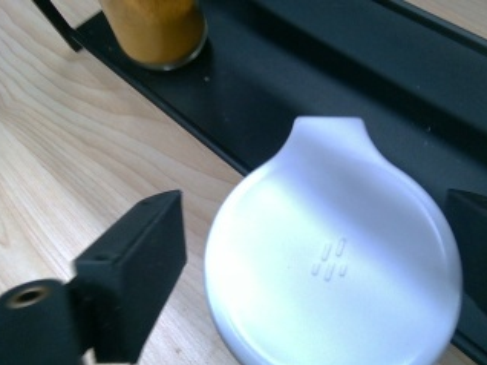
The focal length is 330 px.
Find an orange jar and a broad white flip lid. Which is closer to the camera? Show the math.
Orange jar: pixel (156, 26), depth ≈ 21.9 cm
Broad white flip lid: pixel (336, 289), depth ≈ 7.2 cm
Comparison: 7.2 < 21.9
Answer: broad white flip lid
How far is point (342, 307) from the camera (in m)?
0.070
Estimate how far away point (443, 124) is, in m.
0.224
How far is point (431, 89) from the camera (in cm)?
23.7
